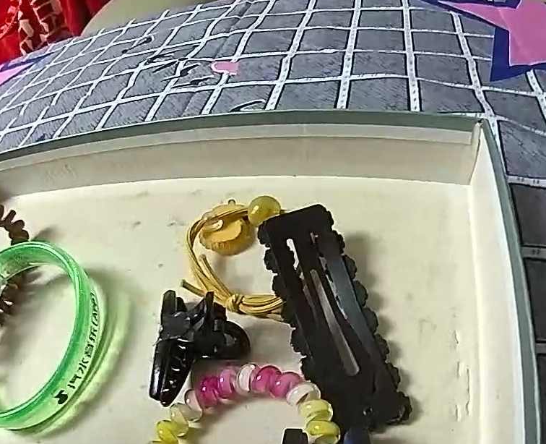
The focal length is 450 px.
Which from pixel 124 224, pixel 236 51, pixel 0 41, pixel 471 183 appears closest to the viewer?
pixel 471 183

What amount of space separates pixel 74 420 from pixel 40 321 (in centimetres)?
5.3

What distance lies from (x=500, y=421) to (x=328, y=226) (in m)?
0.086

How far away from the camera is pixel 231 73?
0.938ft

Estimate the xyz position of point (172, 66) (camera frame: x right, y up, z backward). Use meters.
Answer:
(-0.074, 0.117, -0.312)

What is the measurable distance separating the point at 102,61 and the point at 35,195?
18.5 centimetres

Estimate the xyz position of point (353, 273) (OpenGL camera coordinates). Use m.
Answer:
(0.028, -0.017, -0.150)

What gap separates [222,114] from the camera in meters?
0.190

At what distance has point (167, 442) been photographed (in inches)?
4.82

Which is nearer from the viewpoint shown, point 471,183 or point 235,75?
point 471,183

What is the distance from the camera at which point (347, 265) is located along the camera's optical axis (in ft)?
0.491

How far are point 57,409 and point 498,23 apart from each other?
1.262ft

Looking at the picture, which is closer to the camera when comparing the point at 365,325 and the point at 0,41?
the point at 365,325

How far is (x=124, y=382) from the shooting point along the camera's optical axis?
0.144 meters

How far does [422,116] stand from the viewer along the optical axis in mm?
168

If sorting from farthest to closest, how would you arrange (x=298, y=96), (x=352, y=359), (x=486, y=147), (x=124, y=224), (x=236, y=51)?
(x=236, y=51)
(x=298, y=96)
(x=124, y=224)
(x=486, y=147)
(x=352, y=359)

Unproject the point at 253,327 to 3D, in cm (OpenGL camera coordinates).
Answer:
(-0.7, -3.6, -14.9)

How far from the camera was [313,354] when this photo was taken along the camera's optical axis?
0.132 metres

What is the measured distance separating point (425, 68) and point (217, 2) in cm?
25.0

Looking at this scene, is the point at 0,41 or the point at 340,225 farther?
the point at 0,41

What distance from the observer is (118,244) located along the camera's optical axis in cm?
19.1

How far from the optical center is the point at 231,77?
0.282 metres

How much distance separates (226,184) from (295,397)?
0.107 m
